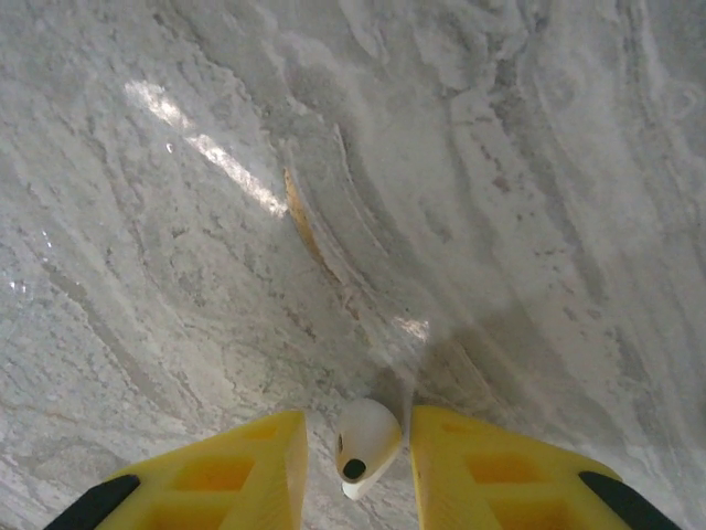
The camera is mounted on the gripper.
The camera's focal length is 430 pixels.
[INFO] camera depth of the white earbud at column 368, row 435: 3.4 in.
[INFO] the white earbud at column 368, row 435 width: 0.5 in.
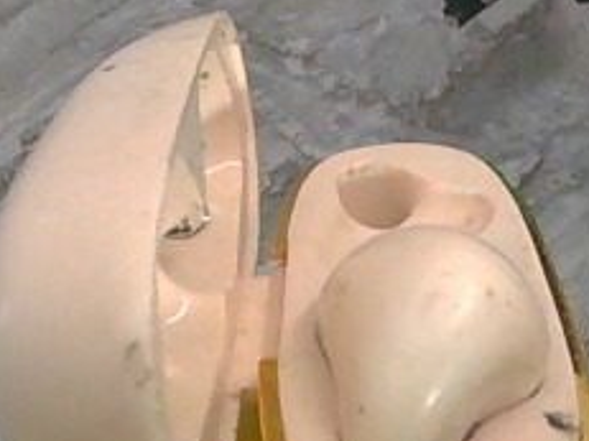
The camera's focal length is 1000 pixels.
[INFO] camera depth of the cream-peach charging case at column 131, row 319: 2.3 in.
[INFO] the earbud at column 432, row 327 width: 0.6 in.
